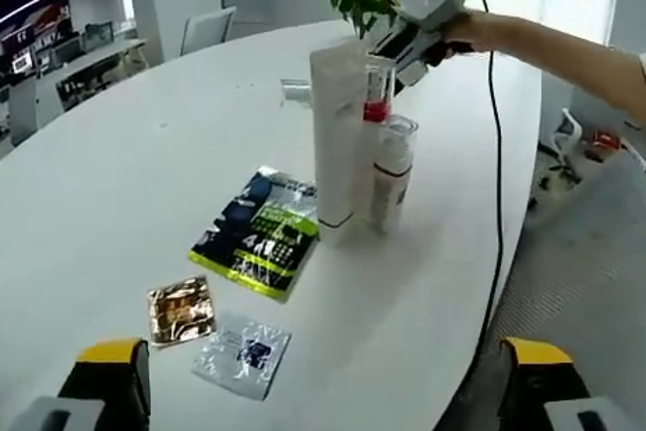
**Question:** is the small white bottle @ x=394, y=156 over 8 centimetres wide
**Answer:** nope

